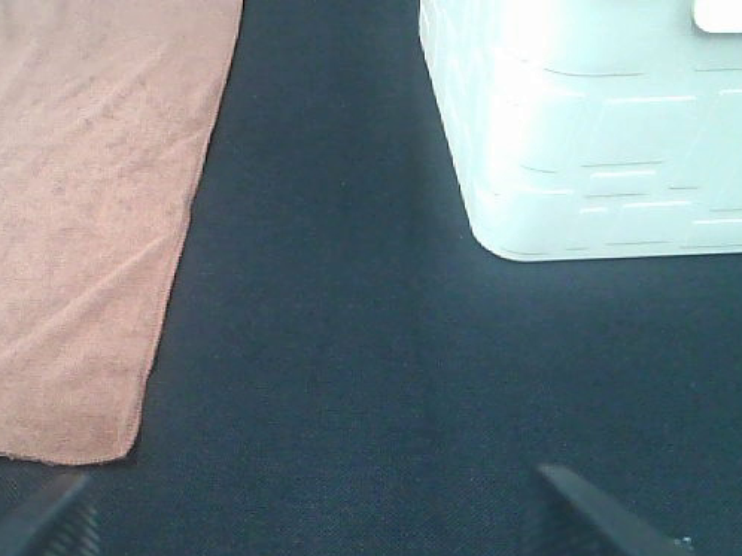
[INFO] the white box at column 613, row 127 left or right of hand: right
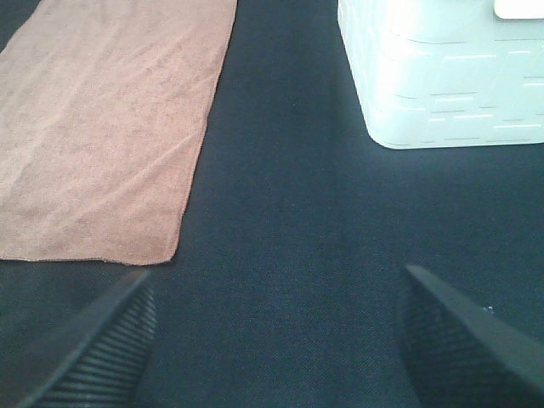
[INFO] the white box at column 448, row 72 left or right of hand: right
